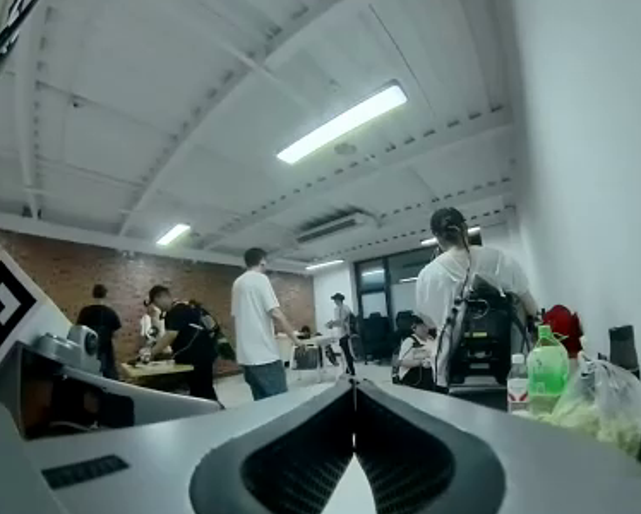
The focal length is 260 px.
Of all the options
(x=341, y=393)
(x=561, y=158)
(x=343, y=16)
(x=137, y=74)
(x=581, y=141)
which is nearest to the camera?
(x=341, y=393)

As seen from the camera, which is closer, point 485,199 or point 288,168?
point 288,168

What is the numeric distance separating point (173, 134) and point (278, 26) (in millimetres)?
1483

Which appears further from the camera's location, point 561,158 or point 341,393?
point 561,158

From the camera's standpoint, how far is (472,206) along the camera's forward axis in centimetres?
374.7

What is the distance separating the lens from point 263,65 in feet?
4.99

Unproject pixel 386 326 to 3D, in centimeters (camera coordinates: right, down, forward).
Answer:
(125.5, 134.7, 481.5)

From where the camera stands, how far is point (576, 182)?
0.89 metres

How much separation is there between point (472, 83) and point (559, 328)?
6.664ft

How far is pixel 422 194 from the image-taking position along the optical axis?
145.66 inches

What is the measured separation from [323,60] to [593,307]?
2332 millimetres

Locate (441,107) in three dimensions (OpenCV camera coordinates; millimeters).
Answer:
(1085, -1399, 2047)

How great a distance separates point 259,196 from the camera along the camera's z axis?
141.84 inches

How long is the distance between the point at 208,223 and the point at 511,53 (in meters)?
4.52

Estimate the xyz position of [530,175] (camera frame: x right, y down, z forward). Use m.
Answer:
(1.943, -0.776, 1.921)

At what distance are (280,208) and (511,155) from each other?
3.19m

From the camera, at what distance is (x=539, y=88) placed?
978mm

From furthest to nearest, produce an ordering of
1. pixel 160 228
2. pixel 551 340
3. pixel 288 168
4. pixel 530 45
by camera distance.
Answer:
pixel 160 228
pixel 288 168
pixel 530 45
pixel 551 340

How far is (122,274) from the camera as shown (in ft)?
13.48

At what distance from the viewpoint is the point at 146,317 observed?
4.14 m

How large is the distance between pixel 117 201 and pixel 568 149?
479.7 centimetres

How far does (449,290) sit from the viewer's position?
1016 mm

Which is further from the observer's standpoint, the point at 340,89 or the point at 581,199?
the point at 340,89
